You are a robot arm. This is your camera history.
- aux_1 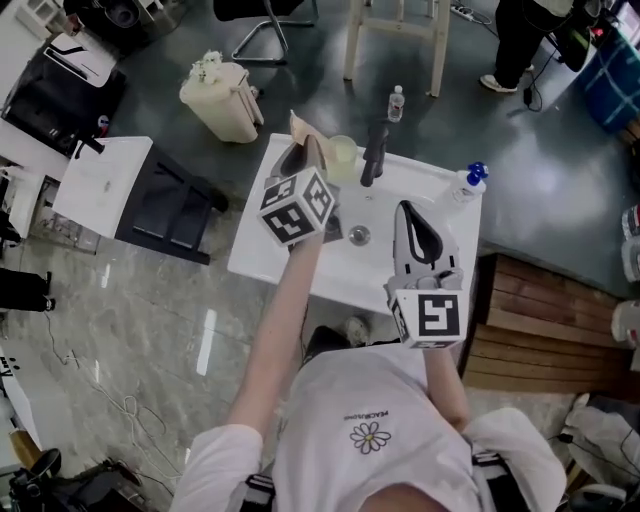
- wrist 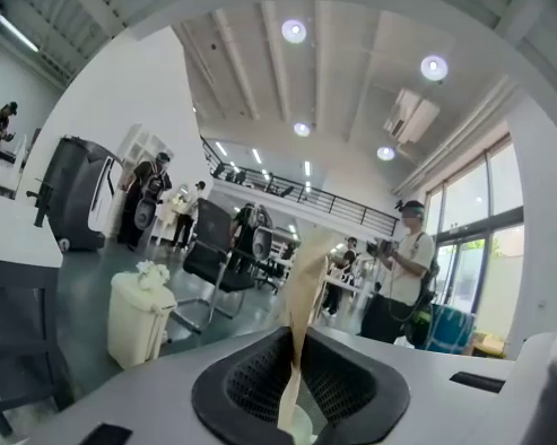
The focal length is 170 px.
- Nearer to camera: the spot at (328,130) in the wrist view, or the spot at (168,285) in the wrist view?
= spot at (168,285) in the wrist view
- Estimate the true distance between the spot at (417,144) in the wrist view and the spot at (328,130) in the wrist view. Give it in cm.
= 312
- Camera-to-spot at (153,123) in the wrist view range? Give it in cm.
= 243
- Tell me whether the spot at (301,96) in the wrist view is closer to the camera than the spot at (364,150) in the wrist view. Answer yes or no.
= yes
